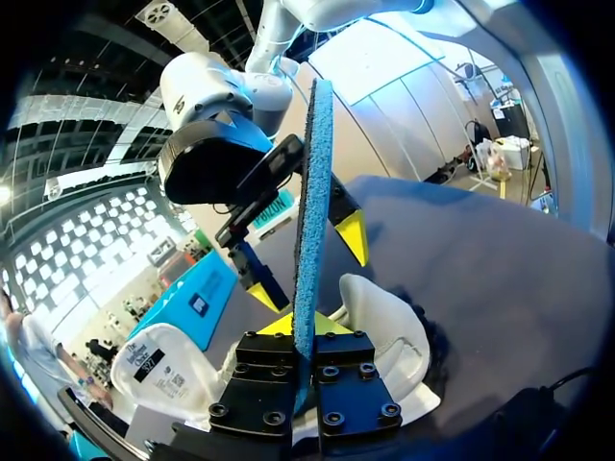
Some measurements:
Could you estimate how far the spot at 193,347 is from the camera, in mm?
Somewhere near 126 mm.
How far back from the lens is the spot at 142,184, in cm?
I'd estimate 546.9 cm.
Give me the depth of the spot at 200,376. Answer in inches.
4.7 in from the camera.
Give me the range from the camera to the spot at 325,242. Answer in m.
That's 0.507 m.
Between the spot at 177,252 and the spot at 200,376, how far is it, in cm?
They're about 378.3 cm apart.
